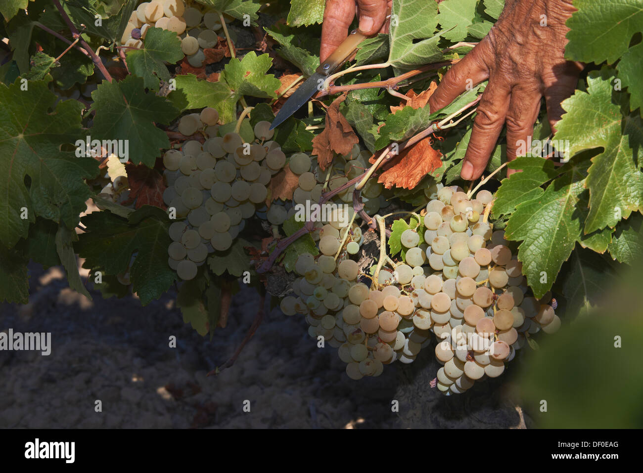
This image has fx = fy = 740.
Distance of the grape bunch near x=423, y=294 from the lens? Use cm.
Looks like 65.3 cm.
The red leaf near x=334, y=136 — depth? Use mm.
Maybe 651 mm.
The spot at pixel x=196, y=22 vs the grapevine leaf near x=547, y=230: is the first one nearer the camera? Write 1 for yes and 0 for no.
0
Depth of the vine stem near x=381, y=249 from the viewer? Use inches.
26.3 in, roughly.
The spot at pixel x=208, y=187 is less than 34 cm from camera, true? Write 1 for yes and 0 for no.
0
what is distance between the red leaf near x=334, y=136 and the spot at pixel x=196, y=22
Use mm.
I'd say 179 mm.
